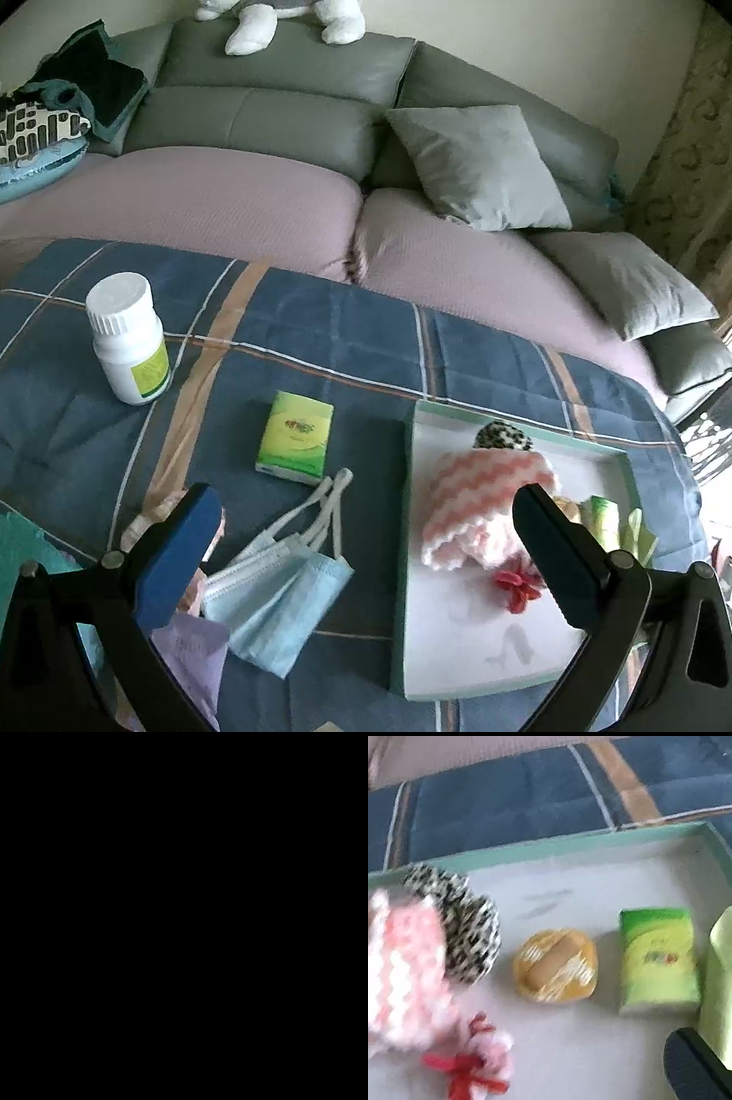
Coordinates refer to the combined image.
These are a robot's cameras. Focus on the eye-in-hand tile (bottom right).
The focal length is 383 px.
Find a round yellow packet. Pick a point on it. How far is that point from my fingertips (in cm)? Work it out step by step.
Where the fingertips would meet: at (504, 1021), depth ~ 12.9 cm
Round yellow packet: at (554, 971), depth ~ 22.2 cm
Ahead = object depth - fingertip depth = 22.2 - 12.9 = 9.3 cm
Right of the fingertips ~ 3.0 cm
Down from the fingertips ~ -0.4 cm
Straight-line distance = sqrt(ahead**2 + right**2 + down**2) = sqrt(9.3**2 + 3.0**2 + (-0.4)**2) = 9.8 cm
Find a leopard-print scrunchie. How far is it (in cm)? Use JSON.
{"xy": [470, 925], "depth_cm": 22.7}
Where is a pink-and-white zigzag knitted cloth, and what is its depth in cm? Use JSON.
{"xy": [389, 968], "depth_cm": 21.2}
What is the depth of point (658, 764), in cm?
34.8
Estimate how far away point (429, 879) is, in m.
0.244
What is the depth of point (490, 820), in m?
0.341
